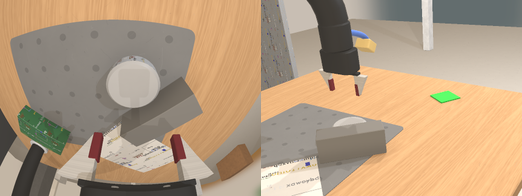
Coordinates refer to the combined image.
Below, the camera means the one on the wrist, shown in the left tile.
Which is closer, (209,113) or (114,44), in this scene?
(114,44)

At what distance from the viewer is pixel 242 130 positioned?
1346 mm

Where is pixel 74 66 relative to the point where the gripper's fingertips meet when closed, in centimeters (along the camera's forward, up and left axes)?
(8.3, 9.7, 11.0)

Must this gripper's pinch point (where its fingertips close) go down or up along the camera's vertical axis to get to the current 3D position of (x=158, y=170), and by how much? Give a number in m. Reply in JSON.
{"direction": "down", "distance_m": 0.292}

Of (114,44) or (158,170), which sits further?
(158,170)

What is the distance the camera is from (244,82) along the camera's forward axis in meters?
0.202

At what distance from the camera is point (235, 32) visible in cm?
14.2

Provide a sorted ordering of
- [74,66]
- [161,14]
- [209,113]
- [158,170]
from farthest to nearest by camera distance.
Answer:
[158,170] → [209,113] → [74,66] → [161,14]

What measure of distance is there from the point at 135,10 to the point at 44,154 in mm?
674

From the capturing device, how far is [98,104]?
24.8 cm

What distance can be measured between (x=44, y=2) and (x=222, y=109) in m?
0.454

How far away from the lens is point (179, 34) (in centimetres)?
16.2

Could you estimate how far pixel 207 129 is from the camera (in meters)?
0.297

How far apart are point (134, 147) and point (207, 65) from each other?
0.954ft

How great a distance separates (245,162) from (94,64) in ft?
9.115

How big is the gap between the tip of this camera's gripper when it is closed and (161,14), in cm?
17.3

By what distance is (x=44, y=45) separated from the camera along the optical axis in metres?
0.172

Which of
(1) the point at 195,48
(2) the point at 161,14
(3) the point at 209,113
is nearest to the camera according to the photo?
(2) the point at 161,14

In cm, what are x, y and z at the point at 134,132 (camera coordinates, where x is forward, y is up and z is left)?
(20.5, -6.0, -0.7)

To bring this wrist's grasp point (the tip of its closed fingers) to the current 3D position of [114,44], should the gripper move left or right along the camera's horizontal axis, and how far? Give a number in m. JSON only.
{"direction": "left", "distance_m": 0.033}

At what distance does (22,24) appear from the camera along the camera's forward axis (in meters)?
0.140

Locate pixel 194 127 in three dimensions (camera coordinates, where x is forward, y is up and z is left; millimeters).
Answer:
(290, -81, -175)

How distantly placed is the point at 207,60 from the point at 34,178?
2256 millimetres

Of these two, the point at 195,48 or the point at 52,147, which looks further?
the point at 52,147

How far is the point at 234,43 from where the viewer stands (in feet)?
0.512

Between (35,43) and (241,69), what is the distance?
1.423 ft

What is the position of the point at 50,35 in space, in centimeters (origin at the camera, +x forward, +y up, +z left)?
(16.1, 11.3, 14.3)
